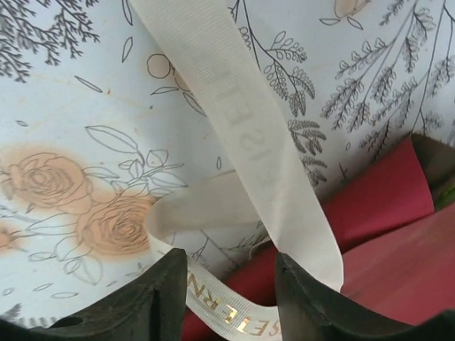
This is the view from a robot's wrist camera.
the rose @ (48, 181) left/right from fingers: Left 70 mm.
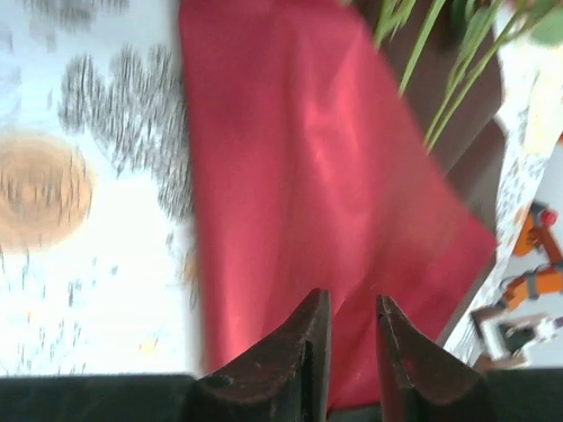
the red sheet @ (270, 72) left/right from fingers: Left 35 mm.
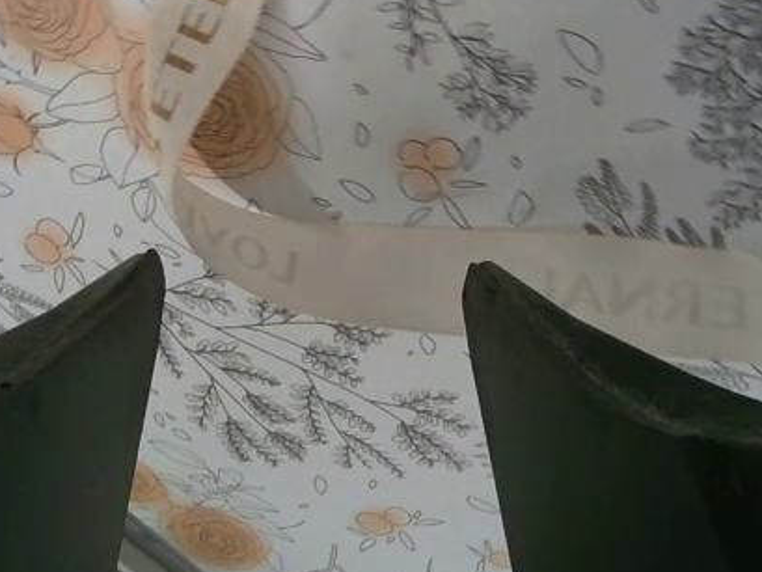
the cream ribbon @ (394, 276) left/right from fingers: Right 20 mm.
